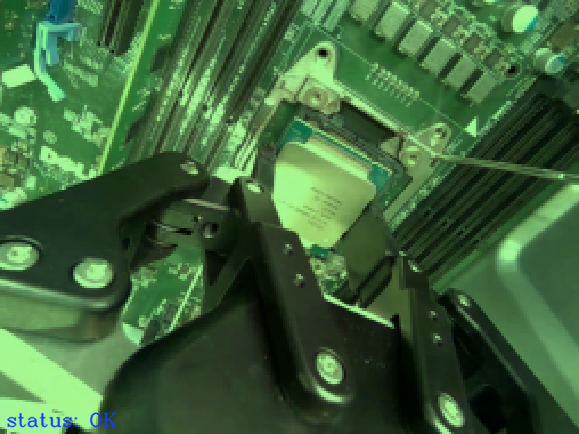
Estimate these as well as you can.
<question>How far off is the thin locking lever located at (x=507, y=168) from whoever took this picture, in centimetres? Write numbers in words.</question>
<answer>Eleven centimetres</answer>
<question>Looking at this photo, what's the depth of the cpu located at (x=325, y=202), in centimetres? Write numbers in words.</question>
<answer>Fifteen centimetres</answer>
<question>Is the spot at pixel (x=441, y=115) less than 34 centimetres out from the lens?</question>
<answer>Yes</answer>
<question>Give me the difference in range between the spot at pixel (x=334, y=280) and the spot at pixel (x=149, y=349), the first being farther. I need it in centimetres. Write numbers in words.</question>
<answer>Thirteen centimetres</answer>
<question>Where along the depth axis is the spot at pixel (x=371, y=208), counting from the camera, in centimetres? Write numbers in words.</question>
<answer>Fifteen centimetres</answer>
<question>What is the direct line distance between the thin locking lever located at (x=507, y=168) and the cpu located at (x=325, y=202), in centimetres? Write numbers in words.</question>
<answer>Seven centimetres</answer>
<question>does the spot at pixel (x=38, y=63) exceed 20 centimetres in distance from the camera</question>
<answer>No</answer>
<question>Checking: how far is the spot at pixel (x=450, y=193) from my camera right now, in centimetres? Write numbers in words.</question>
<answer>Sixteen centimetres</answer>
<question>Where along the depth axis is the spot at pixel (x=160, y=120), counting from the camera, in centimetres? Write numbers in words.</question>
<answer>Fourteen centimetres</answer>
